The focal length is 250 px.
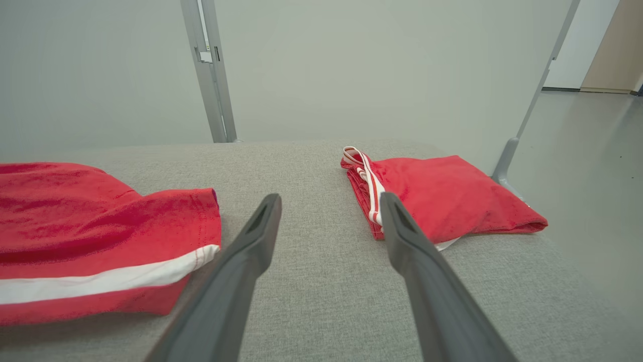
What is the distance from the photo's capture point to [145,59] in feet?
2.044

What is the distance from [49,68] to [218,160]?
0.643 m

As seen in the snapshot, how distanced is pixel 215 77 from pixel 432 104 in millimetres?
640

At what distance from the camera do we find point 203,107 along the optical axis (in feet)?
2.317

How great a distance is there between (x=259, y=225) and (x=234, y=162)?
12.56 inches

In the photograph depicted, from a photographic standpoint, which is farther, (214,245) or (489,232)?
(489,232)

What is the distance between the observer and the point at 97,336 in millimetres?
173

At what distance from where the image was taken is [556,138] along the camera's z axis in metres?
1.667

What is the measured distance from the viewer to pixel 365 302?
203 mm

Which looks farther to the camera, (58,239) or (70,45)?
(70,45)

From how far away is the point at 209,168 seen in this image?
364 mm

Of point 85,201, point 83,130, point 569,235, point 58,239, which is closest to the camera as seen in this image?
point 58,239

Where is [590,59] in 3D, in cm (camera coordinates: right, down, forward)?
(283.5, -126.9, 243.6)

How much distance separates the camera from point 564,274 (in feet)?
0.761

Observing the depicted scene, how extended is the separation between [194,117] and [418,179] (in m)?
0.665

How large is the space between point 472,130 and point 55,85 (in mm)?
1237

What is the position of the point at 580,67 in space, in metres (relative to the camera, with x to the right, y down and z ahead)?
(2.761, -1.198, 2.487)

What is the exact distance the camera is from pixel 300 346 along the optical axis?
0.580 feet

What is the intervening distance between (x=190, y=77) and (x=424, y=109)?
68.5 cm

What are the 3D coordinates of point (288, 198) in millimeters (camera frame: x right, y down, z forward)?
(-40, 23, 307)

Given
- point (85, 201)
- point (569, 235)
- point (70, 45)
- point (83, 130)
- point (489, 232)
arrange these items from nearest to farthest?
point (85, 201) → point (489, 232) → point (70, 45) → point (83, 130) → point (569, 235)

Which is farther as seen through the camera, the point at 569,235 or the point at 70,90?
the point at 569,235

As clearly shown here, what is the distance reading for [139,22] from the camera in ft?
1.903
